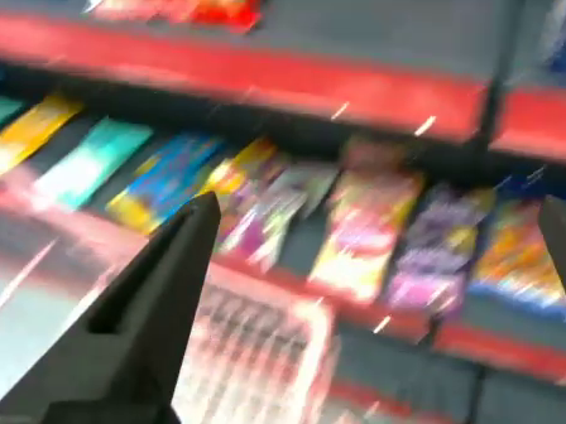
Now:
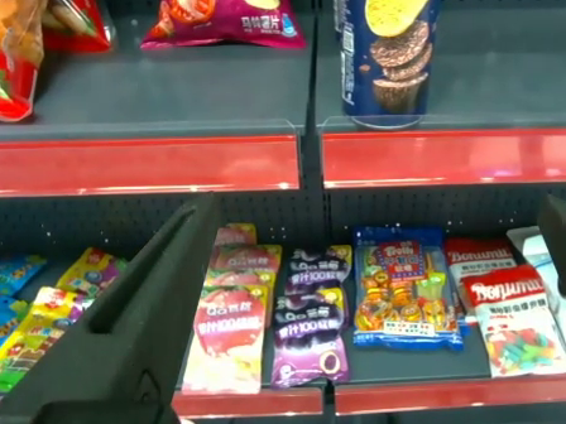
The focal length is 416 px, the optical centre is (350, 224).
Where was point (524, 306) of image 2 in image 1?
out of view
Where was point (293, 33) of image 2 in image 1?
out of view
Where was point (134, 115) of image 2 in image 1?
[338, 38]
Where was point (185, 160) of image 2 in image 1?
[374, 90]
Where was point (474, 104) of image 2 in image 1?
out of view
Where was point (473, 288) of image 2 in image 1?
out of view
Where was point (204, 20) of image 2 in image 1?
out of view
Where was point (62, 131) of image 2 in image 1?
[279, 45]
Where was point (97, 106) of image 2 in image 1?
[308, 24]
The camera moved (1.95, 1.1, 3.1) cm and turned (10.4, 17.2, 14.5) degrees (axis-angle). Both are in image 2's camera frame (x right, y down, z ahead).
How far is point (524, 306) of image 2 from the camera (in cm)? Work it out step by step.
Match in image 1: out of view, so can't triangulate
Depth by eye ≈ 63.4 cm
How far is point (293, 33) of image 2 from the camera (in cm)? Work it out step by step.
Match in image 1: out of view, so can't triangulate
Depth by eye ≈ 42.5 cm
